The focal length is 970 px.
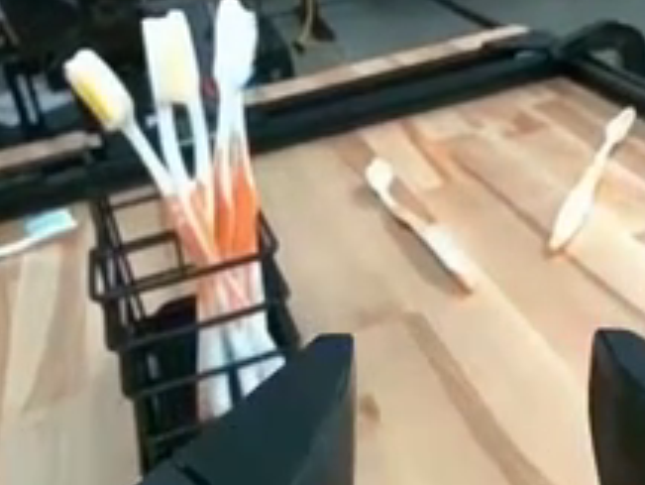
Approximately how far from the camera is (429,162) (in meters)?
0.688

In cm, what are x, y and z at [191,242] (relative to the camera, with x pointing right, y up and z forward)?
(-5.1, 0.0, 38.8)

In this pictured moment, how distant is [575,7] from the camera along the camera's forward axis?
389.1cm

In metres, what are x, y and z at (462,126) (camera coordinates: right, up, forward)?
(0.109, 0.090, 0.735)

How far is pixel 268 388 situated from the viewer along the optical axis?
0.091m

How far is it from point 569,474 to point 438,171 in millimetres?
328

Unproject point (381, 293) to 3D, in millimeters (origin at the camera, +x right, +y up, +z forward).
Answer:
(34, -28, 533)

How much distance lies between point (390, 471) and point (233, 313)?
0.093 metres

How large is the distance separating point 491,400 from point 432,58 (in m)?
0.479

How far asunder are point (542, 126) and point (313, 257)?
0.740 feet

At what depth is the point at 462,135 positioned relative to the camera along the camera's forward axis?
723mm

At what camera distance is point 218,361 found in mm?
392

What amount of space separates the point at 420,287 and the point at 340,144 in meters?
0.247

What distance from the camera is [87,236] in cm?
68.4

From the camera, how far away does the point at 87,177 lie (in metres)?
0.744

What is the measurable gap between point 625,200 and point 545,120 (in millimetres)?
158

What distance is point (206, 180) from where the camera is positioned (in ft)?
1.249

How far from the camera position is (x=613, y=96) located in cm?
72.0
